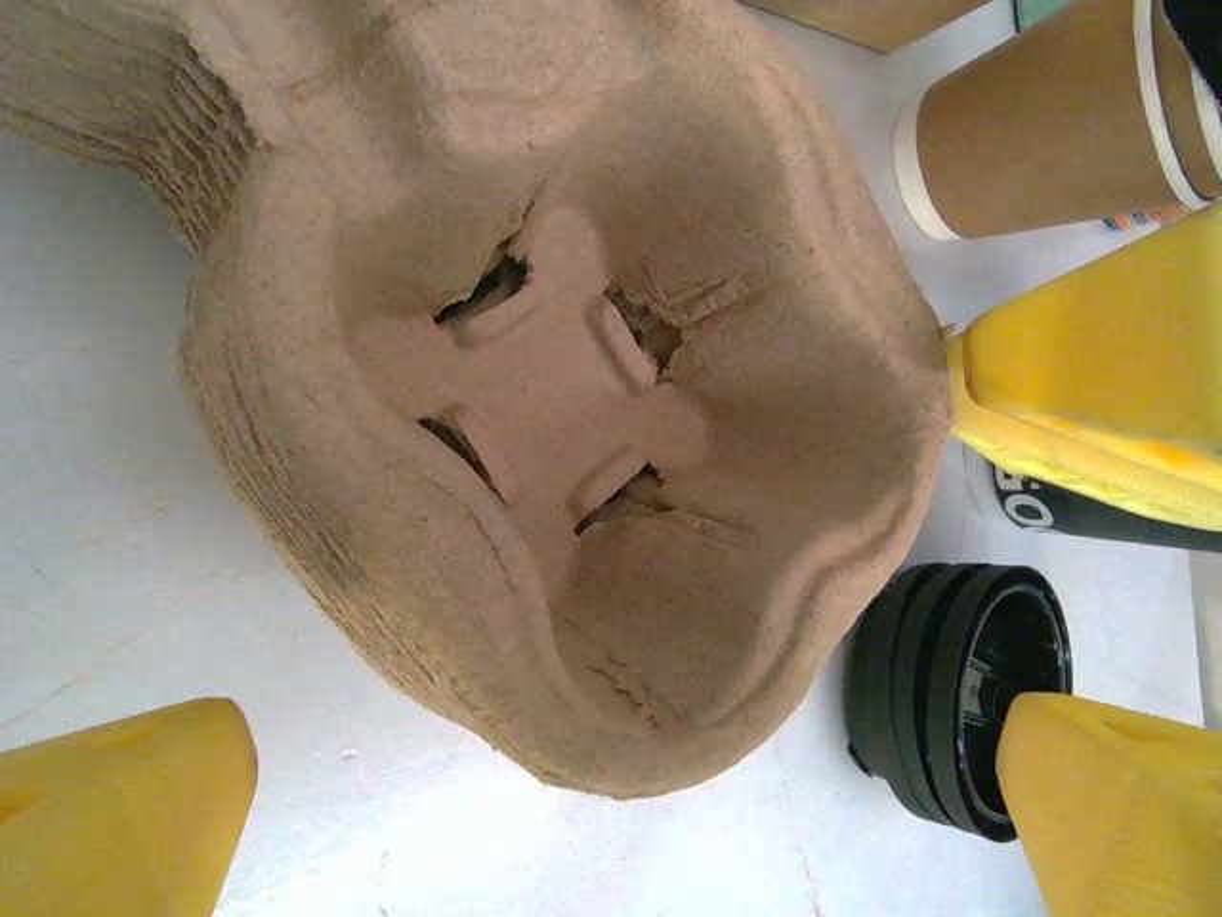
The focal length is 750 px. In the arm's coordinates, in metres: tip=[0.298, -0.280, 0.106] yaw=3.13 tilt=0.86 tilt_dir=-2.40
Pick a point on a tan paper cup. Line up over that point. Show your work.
Tan paper cup: pixel (1041, 134)
Going straight down, the gripper lands at: (599, 729)
Offset right in the image ≈ 0.208 m
Offset up in the image ≈ 0.159 m
Image right, in the arm's axes = (cos(yaw), sin(yaw)) = (cos(3.13), sin(3.13)) = (-1.000, 0.012)
Image up, in the arm's axes = (-sin(yaw), cos(yaw)) = (-0.012, -1.000)
Move = offset right × image right + offset up × image up = 0.208 × (-1.000, 0.012) + 0.159 × (-0.012, -1.000) = (-0.210, -0.157) m
New position = tip + move = (0.298, -0.280) + (-0.210, -0.157) = (0.088, -0.437) m
Length of the move = √((-0.210)² + (-0.157)²) = 0.262 m
Lined up already (within 0.02 m)? 0.262 ≥ 0.02, so no
